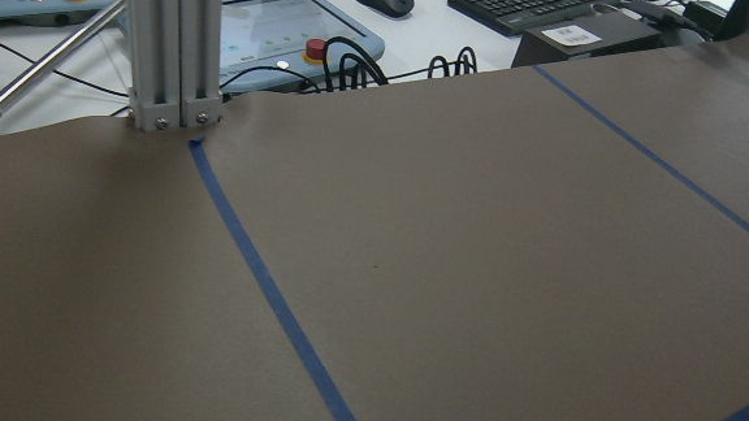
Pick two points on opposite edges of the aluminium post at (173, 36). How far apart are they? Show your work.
Actual size ≈ 5.7 cm
Edge pixels: (129, 36), (219, 36)
Size in the image = 219 - 129 = 90 px
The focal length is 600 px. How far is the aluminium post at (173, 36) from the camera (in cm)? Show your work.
Depth = focal length · actual size / size in the image = 600 · 5.7 / 90 = 38.0 cm
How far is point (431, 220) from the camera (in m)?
0.371
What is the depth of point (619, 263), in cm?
37.4
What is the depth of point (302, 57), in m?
0.702
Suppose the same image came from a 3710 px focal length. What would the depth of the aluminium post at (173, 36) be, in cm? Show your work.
Depth = focal length · actual size / size in the image = 3710 · 5.7 / 90 = 235.0 cm
